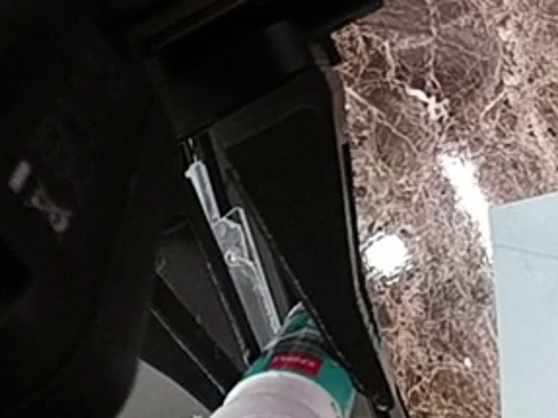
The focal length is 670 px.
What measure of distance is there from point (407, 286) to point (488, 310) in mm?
48

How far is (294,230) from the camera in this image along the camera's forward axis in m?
0.12

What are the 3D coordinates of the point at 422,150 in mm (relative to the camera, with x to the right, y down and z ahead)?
(75, -29, 341)

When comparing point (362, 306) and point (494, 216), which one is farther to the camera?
point (494, 216)

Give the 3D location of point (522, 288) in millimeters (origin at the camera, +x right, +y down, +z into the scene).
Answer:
(109, 38, 288)

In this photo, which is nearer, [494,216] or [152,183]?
[152,183]

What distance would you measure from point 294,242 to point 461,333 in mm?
215

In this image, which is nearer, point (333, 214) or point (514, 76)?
point (333, 214)

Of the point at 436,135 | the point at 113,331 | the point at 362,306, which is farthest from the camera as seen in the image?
the point at 436,135

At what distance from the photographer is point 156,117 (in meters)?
0.07

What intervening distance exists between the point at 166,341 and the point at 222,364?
18 mm

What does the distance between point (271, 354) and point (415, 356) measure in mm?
216

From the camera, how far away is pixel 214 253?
16.0 cm

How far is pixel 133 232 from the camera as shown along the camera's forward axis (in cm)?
5.4

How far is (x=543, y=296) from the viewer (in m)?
0.28

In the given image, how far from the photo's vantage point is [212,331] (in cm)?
15.8

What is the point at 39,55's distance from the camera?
4.9 cm

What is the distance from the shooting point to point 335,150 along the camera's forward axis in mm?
110

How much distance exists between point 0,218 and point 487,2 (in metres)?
0.33

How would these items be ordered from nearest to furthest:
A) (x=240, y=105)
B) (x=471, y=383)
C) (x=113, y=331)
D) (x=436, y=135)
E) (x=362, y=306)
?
(x=113, y=331) < (x=240, y=105) < (x=362, y=306) < (x=471, y=383) < (x=436, y=135)

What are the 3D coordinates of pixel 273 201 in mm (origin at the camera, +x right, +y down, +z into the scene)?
(-1, -1, 114)

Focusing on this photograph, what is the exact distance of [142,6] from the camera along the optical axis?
0.10 meters

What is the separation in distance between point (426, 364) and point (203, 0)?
0.841 ft
